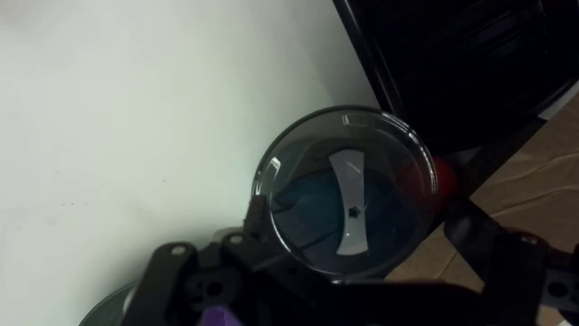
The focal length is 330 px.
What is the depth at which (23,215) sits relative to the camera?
27.9cm

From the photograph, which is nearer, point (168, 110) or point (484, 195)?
point (484, 195)

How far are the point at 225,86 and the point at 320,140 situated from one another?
9.9 cm

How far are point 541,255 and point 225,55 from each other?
0.211 m

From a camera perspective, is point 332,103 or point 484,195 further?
point 332,103

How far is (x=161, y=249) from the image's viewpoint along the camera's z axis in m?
0.109

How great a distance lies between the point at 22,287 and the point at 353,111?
341 millimetres

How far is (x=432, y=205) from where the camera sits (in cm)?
19.4

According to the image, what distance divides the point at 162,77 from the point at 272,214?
0.134 m

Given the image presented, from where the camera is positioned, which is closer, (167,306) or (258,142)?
(167,306)

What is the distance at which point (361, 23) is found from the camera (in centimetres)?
20.8

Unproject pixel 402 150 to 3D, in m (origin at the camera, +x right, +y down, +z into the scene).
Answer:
(0.062, -0.008, 0.182)

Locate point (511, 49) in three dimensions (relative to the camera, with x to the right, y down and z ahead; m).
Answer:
(0.164, -0.085, 0.246)

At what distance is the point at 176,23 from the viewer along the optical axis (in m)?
0.231

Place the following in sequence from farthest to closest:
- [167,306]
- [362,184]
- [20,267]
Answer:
[20,267]
[362,184]
[167,306]

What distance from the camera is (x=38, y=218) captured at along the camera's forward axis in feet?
0.921

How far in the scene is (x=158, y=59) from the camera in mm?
236

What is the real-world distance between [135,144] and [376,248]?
0.634ft

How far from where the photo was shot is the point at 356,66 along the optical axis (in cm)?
24.0

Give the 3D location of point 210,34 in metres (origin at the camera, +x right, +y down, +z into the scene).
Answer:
(-0.057, -0.091, 0.233)

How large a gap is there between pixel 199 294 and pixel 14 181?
247 mm

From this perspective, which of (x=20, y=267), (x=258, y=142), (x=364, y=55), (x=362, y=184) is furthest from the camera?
(x=20, y=267)

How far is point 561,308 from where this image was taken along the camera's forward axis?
11.5 centimetres
